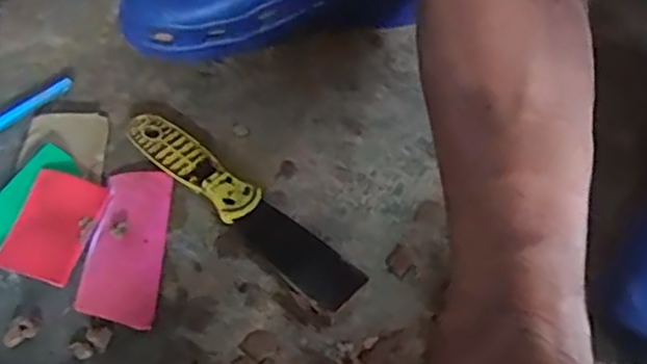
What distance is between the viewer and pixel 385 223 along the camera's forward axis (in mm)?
438

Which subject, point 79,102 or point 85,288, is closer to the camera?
point 85,288

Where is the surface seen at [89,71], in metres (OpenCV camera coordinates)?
(-0.172, -0.082, 0.506)

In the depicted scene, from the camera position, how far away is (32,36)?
21.01 inches

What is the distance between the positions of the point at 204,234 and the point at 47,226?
3.79 inches

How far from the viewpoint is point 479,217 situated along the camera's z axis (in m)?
0.276

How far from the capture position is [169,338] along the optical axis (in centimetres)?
38.6

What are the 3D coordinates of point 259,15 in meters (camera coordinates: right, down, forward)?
(-0.047, -0.122, 0.501)

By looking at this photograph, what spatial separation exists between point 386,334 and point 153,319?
0.133m

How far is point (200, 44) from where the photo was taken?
49.4 cm

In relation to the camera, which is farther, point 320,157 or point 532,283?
point 320,157

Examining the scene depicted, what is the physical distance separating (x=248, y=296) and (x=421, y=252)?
0.110 metres

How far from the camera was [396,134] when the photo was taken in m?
0.476

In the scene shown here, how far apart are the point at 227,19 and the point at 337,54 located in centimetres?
8.5

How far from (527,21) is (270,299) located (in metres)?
0.210

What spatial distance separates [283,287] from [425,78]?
15.5 centimetres

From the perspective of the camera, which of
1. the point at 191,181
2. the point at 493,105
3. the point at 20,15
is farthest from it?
the point at 20,15

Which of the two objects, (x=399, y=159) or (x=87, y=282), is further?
(x=399, y=159)

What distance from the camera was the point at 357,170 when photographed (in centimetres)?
46.0

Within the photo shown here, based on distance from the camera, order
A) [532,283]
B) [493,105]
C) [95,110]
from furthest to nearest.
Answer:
[95,110], [493,105], [532,283]

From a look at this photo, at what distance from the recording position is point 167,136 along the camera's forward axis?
46.1 cm

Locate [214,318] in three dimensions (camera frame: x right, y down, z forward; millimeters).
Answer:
(-62, 79, 394)

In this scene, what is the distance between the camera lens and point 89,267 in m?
0.403
